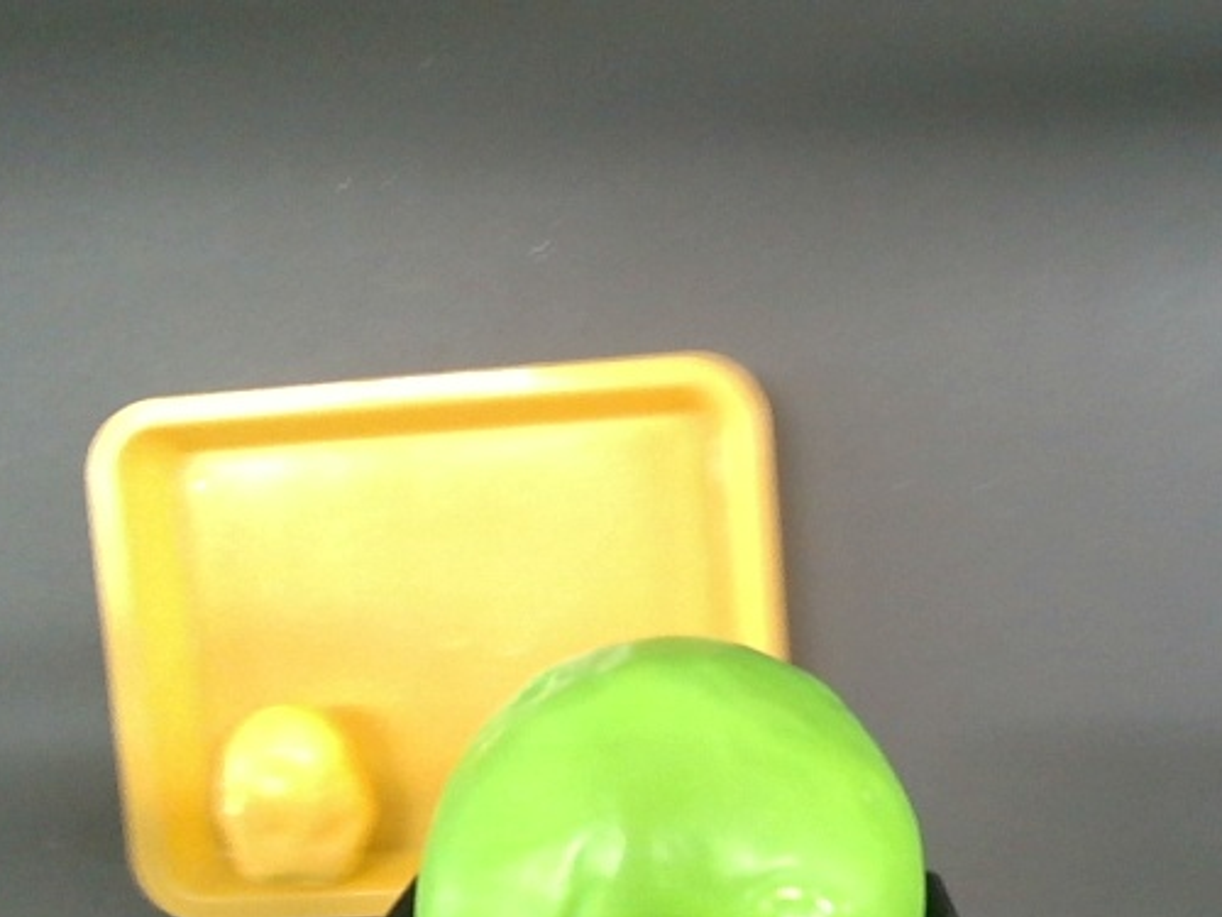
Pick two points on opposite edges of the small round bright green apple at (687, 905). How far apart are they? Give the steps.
True size ≈ 6.8 cm
Endpoints: (416, 905), (922, 905)
Size in pixels = 922 - 416 = 506 px
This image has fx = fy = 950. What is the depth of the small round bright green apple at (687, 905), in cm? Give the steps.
Distance = focal length · true size / size in pixels = 950 · 6.8 / 506 = 12.8 cm
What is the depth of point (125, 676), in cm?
46.5
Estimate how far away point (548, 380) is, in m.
0.447
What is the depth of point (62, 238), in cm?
48.0
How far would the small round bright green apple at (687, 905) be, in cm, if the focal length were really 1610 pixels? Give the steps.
Distance = focal length · true size / size in pixels = 1610 · 6.8 / 506 = 21.6 cm
